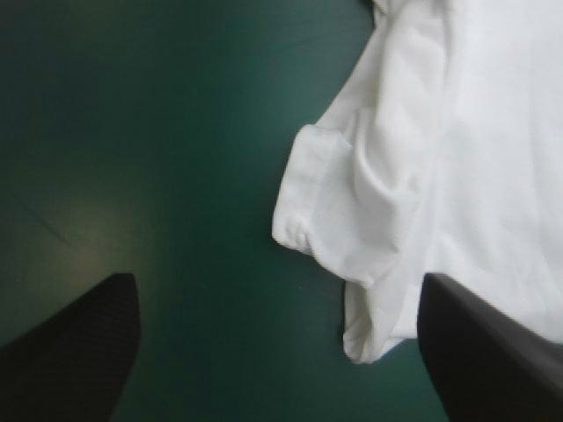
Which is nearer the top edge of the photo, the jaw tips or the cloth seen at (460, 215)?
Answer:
The cloth seen at (460, 215).
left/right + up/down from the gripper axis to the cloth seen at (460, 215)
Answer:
4.0 inches to the right, then 1.1 inches down.
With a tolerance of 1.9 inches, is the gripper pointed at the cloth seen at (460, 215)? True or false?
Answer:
False.
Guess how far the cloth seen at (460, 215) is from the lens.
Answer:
9.7 inches.
